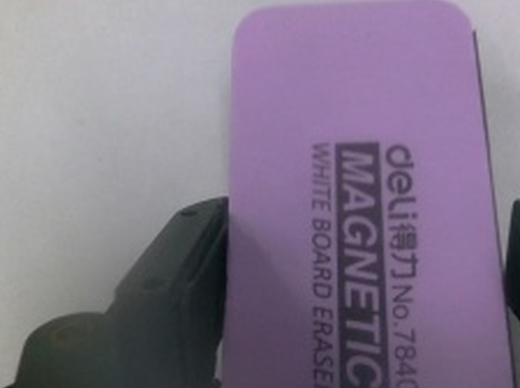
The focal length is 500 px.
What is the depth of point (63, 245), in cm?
12.5
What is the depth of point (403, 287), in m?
0.077
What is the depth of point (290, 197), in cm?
8.2
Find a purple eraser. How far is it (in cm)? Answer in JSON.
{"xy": [368, 366], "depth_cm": 7.5}
